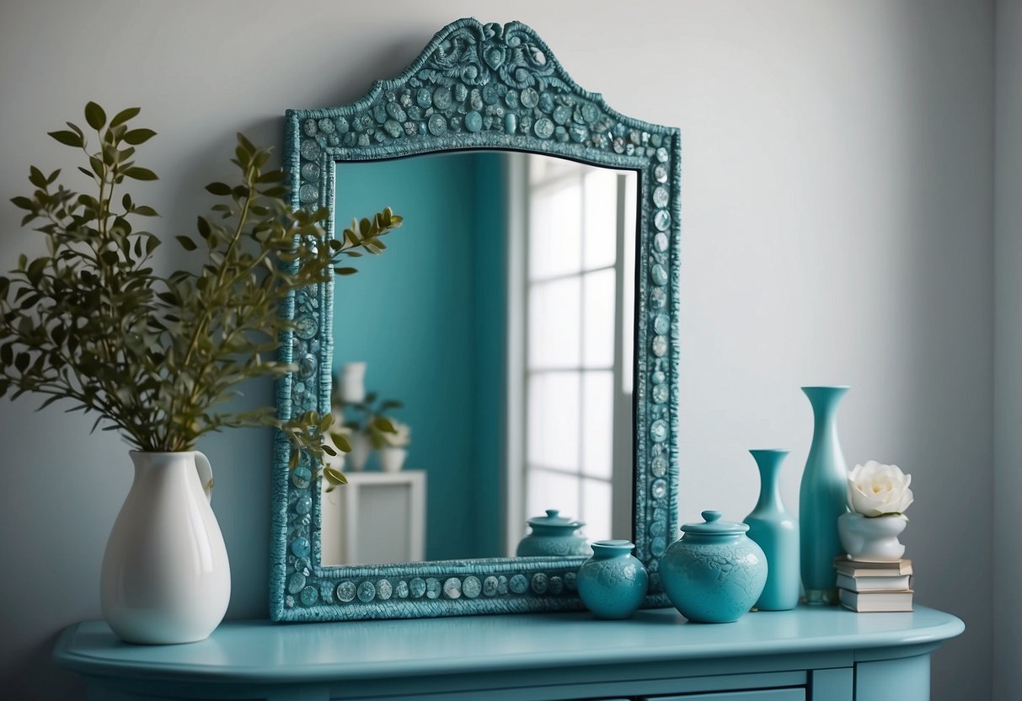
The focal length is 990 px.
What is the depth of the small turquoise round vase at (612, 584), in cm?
194.3
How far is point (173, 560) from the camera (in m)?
1.675
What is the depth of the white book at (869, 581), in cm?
205.3
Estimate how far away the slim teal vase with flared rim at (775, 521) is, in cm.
205.5
